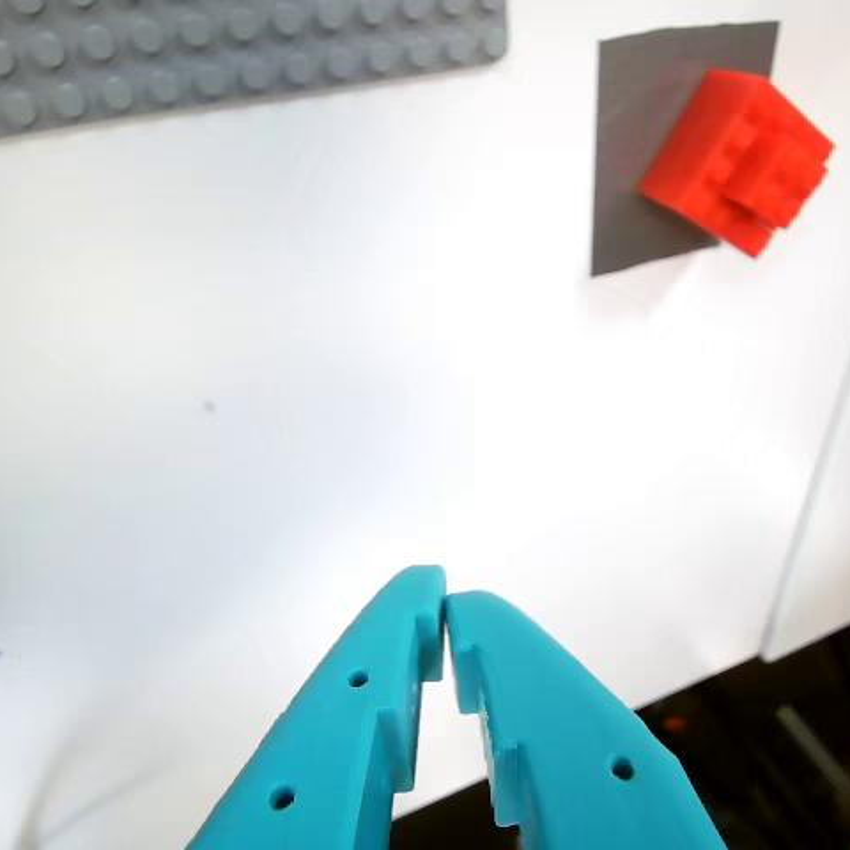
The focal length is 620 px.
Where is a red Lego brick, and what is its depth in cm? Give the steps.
Pixel: (741, 163)
Endpoints: (678, 120), (805, 198)
Size in pixels = sqrt((805 - 678)**2 + (198 - 120)**2) = 149 px
Real size ~ 3.4 cm
Depth = focal length * real size / size in pixels = 620 * 3.4 / 149 = 14.1 cm
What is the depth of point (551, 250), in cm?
15.3
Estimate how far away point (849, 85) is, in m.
0.156
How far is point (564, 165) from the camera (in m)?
0.142
